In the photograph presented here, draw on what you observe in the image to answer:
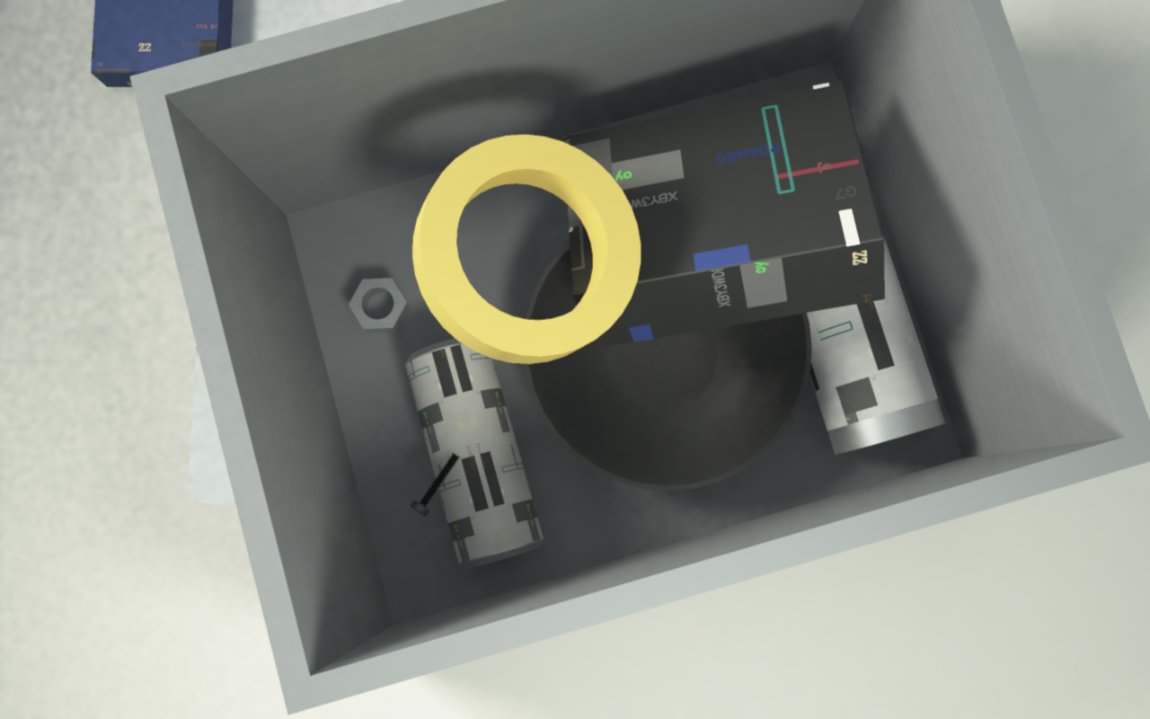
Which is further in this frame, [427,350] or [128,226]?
[128,226]

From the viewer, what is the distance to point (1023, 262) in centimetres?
55.3

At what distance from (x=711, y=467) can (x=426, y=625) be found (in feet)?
0.631

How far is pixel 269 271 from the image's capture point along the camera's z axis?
643mm

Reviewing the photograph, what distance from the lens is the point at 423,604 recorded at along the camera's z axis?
0.710m

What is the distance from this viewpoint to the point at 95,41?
0.734 metres

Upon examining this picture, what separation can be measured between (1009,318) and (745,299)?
0.446ft

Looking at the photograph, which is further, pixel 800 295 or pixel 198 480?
pixel 198 480

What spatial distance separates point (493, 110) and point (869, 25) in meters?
0.226

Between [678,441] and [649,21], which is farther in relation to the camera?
[678,441]

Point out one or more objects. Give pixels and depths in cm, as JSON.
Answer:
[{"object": "can", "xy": [482, 448], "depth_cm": 67.0}]

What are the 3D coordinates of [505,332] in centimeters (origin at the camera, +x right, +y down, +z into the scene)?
(-3.3, -1.3, 54.3)

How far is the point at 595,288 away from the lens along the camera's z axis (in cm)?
56.3

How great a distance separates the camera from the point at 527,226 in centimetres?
74.0

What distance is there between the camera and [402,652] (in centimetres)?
49.4

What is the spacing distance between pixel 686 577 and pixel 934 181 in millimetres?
283

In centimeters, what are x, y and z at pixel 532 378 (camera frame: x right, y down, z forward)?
(-2.5, 1.1, 67.4)

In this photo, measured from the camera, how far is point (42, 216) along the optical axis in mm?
748
